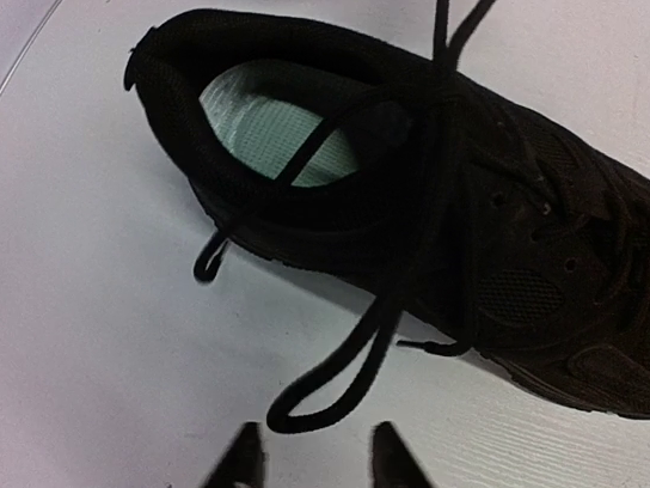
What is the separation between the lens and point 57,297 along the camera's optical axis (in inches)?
9.32

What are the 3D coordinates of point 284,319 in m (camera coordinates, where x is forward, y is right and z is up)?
(0.198, -0.020, -0.037)

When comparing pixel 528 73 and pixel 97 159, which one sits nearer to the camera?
pixel 528 73

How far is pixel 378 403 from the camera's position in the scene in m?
0.18

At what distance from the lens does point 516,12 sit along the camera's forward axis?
207mm

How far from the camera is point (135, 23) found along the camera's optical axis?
0.28 metres

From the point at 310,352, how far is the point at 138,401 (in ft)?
0.36

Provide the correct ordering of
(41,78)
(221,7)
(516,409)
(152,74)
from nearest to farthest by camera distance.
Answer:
(152,74) < (516,409) < (221,7) < (41,78)

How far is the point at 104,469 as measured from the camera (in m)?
0.20

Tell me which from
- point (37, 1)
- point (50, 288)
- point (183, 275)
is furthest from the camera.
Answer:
point (37, 1)

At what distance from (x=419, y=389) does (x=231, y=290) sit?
10.7 centimetres

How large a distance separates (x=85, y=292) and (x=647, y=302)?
0.939 feet

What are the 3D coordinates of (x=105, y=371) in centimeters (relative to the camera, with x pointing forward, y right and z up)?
(21.6, -13.3, -7.9)

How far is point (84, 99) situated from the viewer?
274mm

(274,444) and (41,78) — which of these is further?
(41,78)

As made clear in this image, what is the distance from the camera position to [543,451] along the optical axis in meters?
0.16

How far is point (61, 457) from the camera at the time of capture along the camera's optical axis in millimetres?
210

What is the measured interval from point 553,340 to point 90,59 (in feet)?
1.24

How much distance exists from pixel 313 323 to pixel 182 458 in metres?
0.11

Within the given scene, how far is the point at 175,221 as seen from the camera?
0.740 feet

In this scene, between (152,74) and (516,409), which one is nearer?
(152,74)

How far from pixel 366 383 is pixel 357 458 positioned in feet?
0.13

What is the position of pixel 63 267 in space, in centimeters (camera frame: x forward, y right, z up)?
(24.1, -17.9, -1.7)
